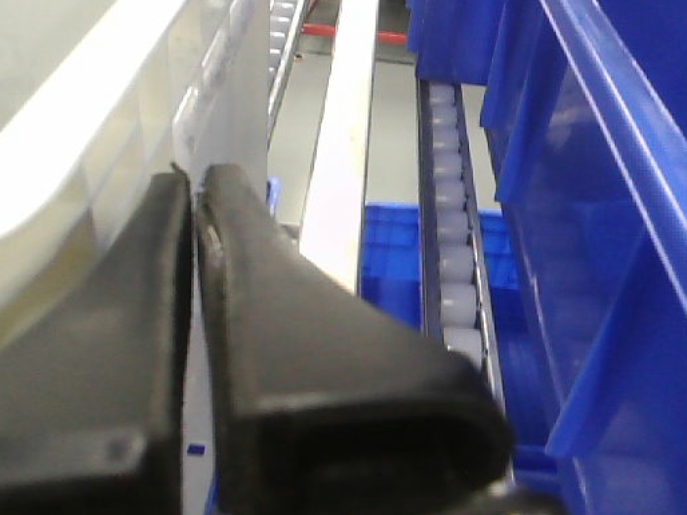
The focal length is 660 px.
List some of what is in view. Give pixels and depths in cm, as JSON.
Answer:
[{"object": "blue bins", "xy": [634, 187], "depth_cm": 19.5}]

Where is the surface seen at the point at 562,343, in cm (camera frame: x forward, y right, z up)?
(31.7, 10.3, -4.0)

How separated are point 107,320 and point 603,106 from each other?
197 millimetres

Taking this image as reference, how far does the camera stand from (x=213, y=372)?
0.08m

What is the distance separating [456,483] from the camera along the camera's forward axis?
2.45 inches

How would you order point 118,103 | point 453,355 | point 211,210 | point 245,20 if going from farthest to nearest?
point 245,20 > point 118,103 > point 211,210 > point 453,355

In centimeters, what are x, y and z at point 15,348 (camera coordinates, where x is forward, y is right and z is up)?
(6.9, -3.4, -0.9)

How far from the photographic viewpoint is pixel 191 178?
23.4 centimetres

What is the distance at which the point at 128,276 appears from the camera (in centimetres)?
8.6

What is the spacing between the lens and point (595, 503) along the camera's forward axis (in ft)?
0.87

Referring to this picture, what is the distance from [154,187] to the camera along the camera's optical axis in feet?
0.38

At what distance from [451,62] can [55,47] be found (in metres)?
0.33

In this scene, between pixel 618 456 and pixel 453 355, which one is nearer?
pixel 453 355

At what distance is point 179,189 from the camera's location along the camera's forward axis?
0.12 m

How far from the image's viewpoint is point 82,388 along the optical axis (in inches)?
2.41

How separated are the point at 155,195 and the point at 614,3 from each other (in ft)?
1.46

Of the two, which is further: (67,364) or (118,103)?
(118,103)
